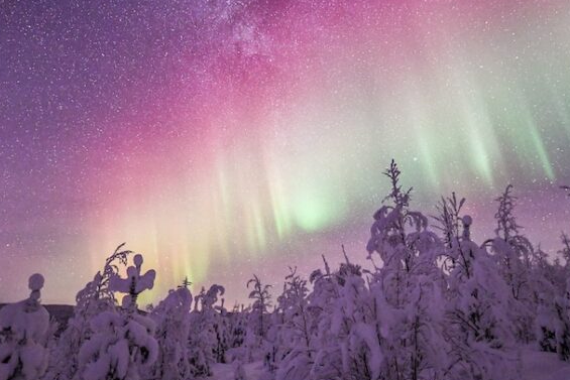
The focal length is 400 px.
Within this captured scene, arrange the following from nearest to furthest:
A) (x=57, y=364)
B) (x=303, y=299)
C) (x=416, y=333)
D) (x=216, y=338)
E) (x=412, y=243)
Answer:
(x=416, y=333)
(x=412, y=243)
(x=303, y=299)
(x=57, y=364)
(x=216, y=338)

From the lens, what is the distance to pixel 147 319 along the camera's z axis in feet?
30.0

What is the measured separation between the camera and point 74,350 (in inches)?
679

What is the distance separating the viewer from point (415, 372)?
6.03 metres

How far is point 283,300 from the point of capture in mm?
22120

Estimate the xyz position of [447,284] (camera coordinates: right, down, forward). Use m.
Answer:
(3.06, 1.71, 7.47)

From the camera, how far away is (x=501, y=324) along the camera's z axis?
712 centimetres

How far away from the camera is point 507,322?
22.8 ft

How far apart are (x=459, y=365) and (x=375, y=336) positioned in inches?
77.9

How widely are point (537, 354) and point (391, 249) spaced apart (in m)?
5.78

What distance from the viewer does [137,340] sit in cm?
866

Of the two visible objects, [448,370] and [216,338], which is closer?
[448,370]

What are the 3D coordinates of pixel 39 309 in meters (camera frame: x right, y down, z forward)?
(-4.05, 1.94, 7.23)

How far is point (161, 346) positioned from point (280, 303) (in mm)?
7359

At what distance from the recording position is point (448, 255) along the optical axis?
7528 millimetres

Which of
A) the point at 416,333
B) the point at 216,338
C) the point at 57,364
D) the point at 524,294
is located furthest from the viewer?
the point at 216,338

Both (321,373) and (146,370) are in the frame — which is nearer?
(321,373)

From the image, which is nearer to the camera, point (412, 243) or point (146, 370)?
point (412, 243)

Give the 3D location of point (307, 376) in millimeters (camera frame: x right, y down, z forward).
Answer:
(394, 2836, 6575)

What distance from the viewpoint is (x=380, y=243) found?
7.78 m

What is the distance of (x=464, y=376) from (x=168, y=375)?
40.8ft

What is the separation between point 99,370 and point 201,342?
13.9 m

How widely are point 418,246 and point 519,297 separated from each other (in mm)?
7304
